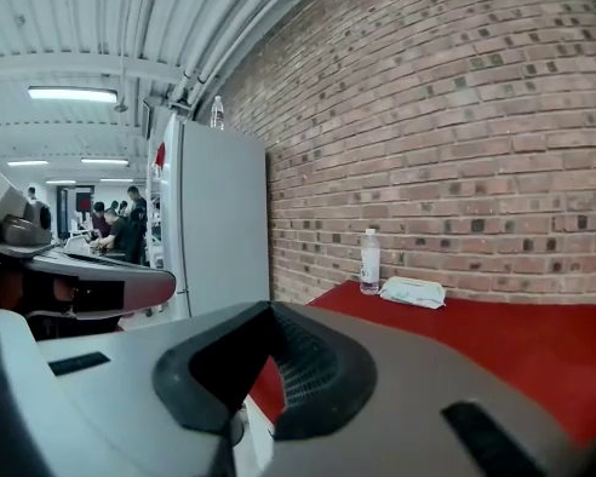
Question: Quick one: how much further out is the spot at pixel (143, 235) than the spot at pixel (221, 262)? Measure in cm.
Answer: 61.8 cm

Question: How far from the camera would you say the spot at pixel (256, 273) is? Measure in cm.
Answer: 104.1 cm

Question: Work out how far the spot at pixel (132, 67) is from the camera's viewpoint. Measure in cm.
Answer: 95.1 cm

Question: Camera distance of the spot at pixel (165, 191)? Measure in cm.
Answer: 77.4 cm

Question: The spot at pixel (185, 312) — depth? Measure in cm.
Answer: 77.4 cm

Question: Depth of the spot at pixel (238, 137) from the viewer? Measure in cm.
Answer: 85.6 cm

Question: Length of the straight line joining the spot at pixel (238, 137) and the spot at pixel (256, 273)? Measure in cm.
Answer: 76.9 cm

